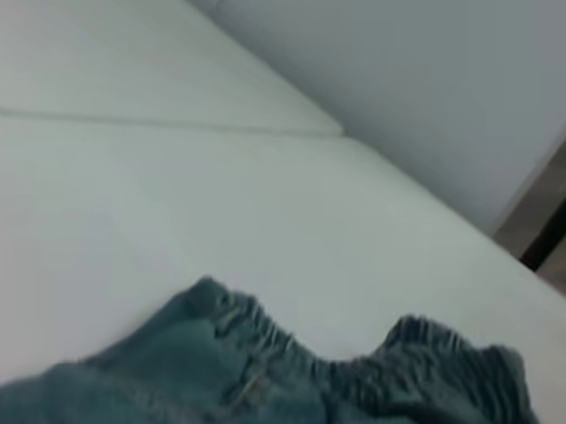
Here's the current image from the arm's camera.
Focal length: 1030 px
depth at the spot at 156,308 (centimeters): 49.4
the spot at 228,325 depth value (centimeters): 47.2
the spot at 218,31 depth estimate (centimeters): 103.4
